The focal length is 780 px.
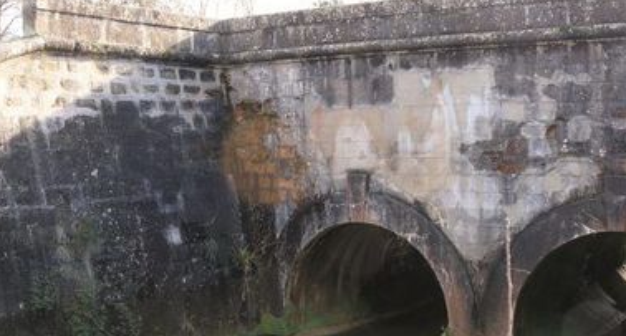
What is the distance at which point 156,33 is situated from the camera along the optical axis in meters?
9.10

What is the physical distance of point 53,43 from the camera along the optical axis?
8.03m

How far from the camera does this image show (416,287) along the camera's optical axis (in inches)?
464

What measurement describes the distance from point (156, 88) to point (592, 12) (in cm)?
482

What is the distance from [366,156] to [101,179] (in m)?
2.85

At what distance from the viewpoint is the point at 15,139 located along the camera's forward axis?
302 inches

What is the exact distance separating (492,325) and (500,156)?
5.86ft

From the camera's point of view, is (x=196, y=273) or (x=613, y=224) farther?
(x=196, y=273)

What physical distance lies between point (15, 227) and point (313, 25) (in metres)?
3.79

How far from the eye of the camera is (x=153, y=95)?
9.12 metres

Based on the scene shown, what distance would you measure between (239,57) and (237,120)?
79cm

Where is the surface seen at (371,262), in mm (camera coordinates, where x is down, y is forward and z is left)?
(1313, 10827, -820)

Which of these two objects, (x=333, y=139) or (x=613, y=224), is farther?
(x=333, y=139)

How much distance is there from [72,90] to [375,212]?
3436 millimetres

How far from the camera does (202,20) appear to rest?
9601 millimetres

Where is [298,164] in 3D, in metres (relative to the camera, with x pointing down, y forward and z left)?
(-0.04, 9.36, 0.16)

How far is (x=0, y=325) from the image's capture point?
7.28 meters

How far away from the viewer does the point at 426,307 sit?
456 inches

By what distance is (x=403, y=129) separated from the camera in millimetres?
8509

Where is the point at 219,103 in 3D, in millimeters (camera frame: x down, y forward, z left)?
(-796, 9874, 1150)
